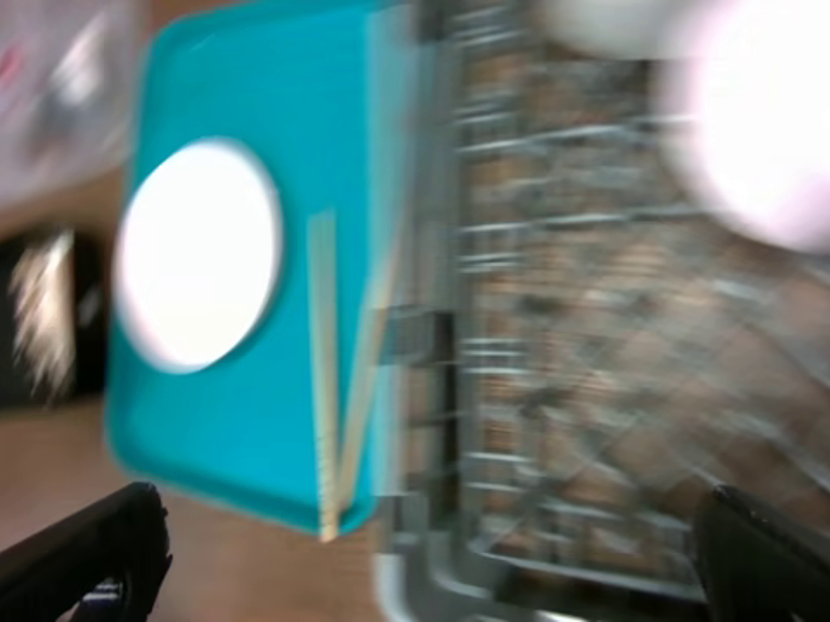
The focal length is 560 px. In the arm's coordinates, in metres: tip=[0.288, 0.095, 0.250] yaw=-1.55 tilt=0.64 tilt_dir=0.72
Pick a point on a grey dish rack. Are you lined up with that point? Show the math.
Grey dish rack: pixel (652, 361)
Spot straight below the gripper: (624, 389)
Gap right in the picture ≈ 0.015 m
Gap up in the picture ≈ 0.017 m
Picture right, in the arm's axes = (cos(yaw), sin(yaw)) = (cos(-1.55), sin(-1.55)) = (0.021, -1.000)
Picture up, in the arm's axes = (-sin(yaw), cos(yaw)) = (1.000, 0.021)
Move = gap right × picture right + gap up × picture up = 0.015 × (0.021, -1.000) + 0.017 × (1.000, 0.021) = (0.017, -0.015) m
New position = tip + move = (0.288, 0.095) + (0.017, -0.015) = (0.305, 0.080) m
Distance to move = √(0.017² + (-0.015)²) = 0.023 m
Lined up (within 0.02 m)? 0.023 ≥ 0.02, so no
